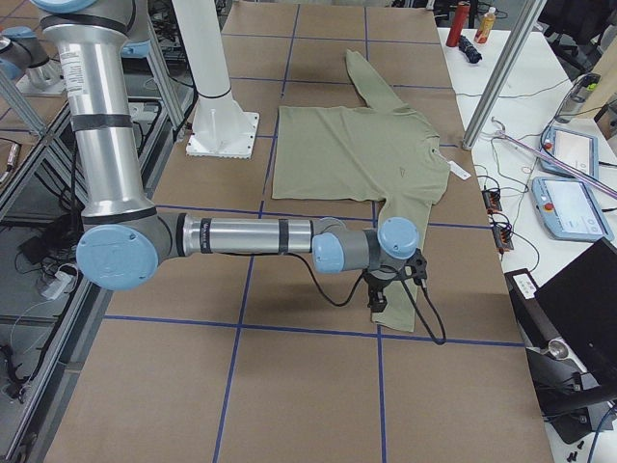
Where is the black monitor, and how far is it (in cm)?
(572, 316), 90.2 cm
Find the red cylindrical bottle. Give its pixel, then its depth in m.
(458, 23), 1.971 m
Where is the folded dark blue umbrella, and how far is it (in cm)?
(465, 44), 204.4 cm
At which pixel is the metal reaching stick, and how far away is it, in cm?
(517, 145), 160.5 cm
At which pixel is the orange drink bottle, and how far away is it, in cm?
(486, 25), 204.2 cm
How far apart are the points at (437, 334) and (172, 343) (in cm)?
74.8
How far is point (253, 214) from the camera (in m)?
1.250
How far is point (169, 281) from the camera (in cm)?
110.0
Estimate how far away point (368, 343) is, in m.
0.992
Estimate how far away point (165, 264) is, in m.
1.133
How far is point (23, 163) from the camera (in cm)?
143.6
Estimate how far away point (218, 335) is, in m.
1.005
